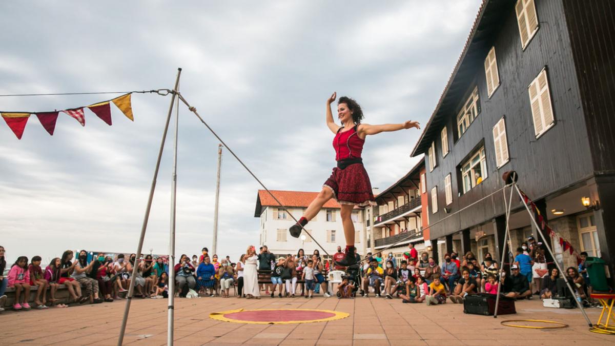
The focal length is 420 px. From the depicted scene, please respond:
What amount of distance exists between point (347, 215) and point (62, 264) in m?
9.17

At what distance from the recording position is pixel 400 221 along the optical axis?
3616 cm

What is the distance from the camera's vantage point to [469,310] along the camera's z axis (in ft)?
26.6

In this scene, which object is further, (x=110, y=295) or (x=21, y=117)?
(x=110, y=295)

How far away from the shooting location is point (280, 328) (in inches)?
231

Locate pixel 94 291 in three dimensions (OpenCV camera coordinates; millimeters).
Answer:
(-5504, 3073, 10953)

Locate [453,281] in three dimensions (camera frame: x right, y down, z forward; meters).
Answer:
(4.35, 3.23, 12.65)

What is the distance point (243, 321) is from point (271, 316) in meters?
0.85

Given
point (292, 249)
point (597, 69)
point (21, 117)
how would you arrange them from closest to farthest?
point (21, 117) < point (597, 69) < point (292, 249)

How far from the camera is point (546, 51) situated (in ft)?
34.6

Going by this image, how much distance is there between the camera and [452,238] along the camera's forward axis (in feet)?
70.5

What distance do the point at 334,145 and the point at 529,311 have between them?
21.0 ft

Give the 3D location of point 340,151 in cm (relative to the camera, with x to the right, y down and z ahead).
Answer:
(33, -22, 425)

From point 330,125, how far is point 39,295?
28.1 feet

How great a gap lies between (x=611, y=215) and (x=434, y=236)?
14990 mm

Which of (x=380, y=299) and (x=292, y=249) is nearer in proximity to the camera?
(x=380, y=299)

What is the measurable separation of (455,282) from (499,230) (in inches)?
130

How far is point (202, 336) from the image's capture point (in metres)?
5.39

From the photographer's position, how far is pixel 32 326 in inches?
247

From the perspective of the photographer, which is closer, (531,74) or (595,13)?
(595,13)

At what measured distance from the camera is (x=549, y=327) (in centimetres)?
583

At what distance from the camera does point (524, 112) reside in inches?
475

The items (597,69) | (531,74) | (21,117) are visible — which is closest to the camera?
(21,117)
